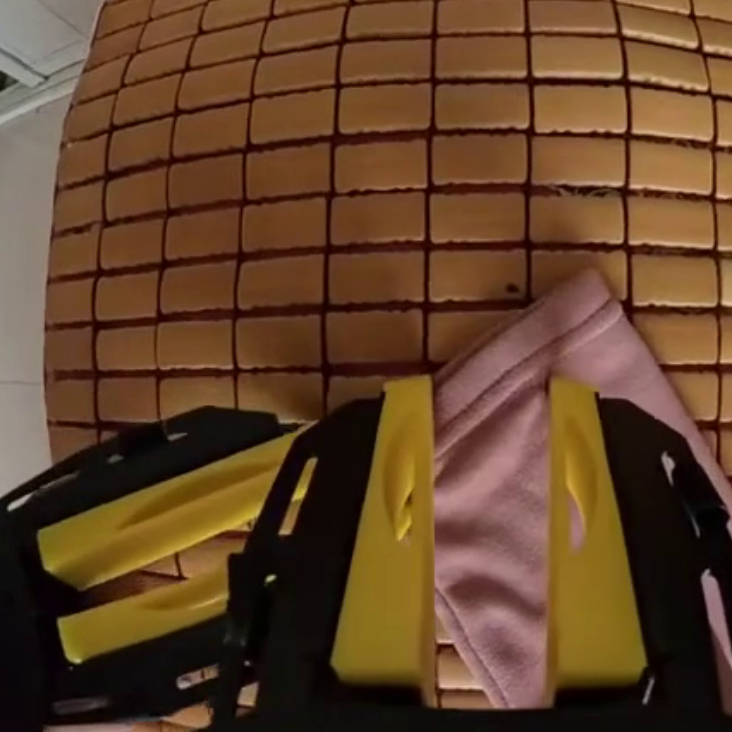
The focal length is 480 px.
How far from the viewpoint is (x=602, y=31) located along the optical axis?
0.17 metres

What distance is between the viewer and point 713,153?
159mm

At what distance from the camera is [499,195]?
182mm

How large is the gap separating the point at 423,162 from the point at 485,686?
22.9 cm

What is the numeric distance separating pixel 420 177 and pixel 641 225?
0.307 feet

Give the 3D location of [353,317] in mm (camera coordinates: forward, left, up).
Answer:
(197, 6, 20)

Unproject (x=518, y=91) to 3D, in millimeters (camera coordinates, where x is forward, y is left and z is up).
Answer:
(179, -59, 118)

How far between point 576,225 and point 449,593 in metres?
0.16

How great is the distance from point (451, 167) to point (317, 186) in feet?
0.19

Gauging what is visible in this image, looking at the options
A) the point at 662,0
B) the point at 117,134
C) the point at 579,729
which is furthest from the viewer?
the point at 117,134

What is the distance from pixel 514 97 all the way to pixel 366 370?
0.429 ft

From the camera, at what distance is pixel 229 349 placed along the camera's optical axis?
0.21 metres

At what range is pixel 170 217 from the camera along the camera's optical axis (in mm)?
219

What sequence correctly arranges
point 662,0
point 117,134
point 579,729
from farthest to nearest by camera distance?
point 117,134
point 662,0
point 579,729

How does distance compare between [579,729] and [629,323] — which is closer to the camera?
[579,729]

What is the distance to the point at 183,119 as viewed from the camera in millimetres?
218

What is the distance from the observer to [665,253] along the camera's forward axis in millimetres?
166

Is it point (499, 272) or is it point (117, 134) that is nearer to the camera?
point (499, 272)

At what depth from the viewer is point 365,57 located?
7.71 inches

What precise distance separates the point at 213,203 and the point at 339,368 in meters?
0.10

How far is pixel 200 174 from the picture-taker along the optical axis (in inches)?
8.48

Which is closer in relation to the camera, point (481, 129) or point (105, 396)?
point (481, 129)

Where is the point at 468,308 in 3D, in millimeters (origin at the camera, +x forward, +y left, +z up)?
(186, -39, 23)
